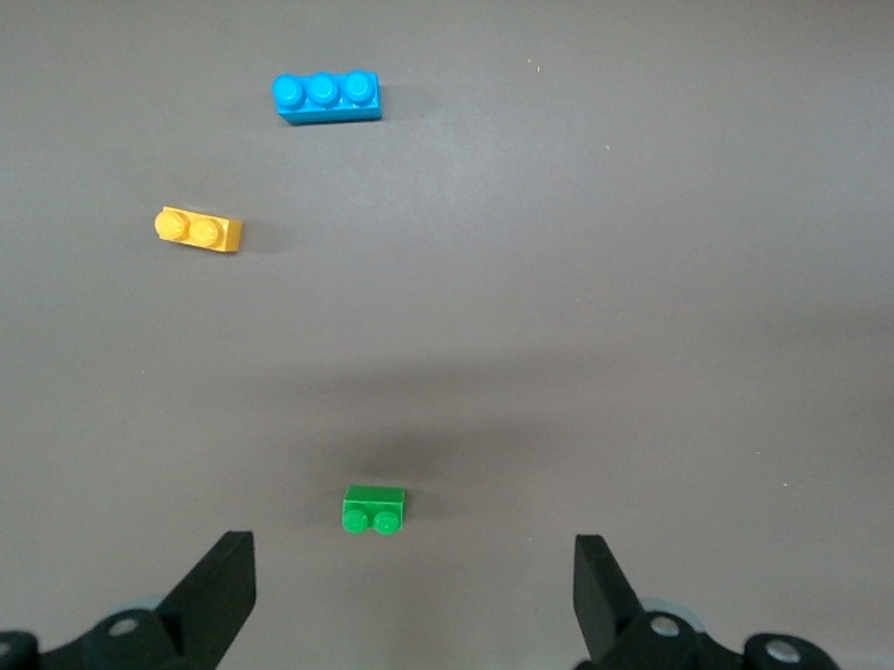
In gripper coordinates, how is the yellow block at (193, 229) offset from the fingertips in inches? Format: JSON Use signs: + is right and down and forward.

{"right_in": -9.1, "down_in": -5.4, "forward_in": 13.9}

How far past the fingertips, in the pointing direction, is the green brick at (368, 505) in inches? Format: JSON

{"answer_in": 15.3}

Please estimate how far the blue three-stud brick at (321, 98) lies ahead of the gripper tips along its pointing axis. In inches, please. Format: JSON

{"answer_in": 13.4}

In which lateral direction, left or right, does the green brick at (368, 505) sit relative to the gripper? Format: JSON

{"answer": "left"}

